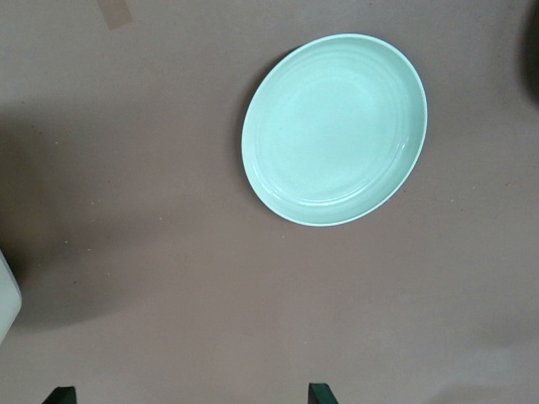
| sideways and up-down fingertip shift to the pale green plate at (335, 121) | 134 mm right / 172 mm up |
| end effector to the pale green plate at (335, 121) axial | 268 mm |
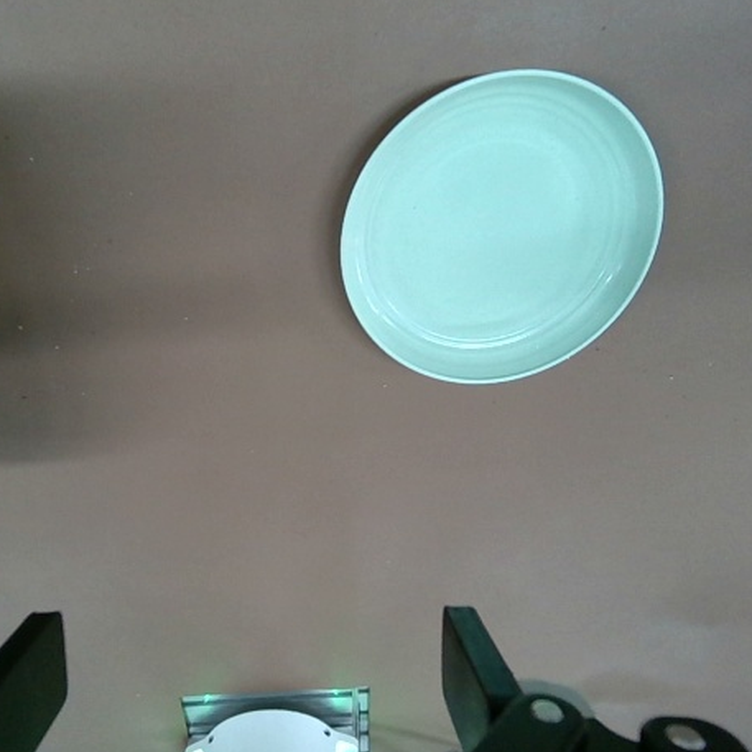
| sideways and up-down fingertip shift to the pale green plate at (502, 219) | 139 mm right / 143 mm up |
| end effector to the pale green plate at (502, 219) axial | 252 mm |
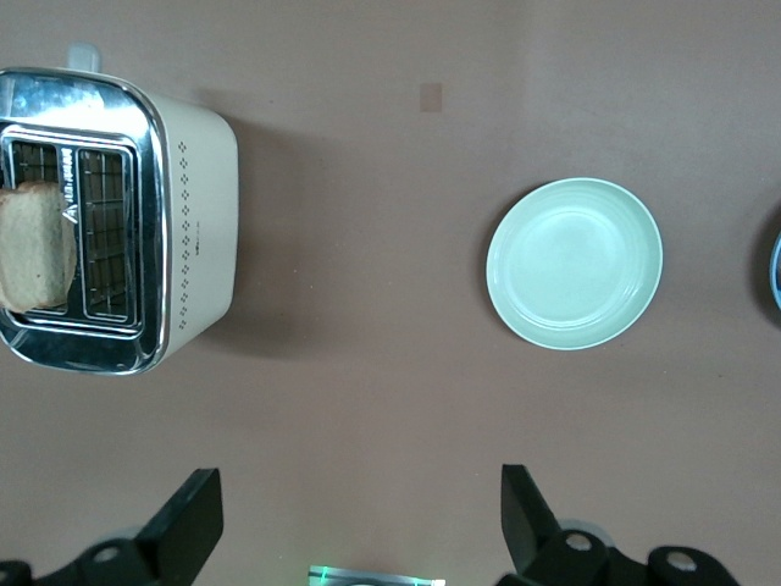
| sideways and up-down fingertip shift to the bread at (37, 235) | 275 mm left / 94 mm up |
| end effector to the toaster at (142, 164) axial | 215 mm |
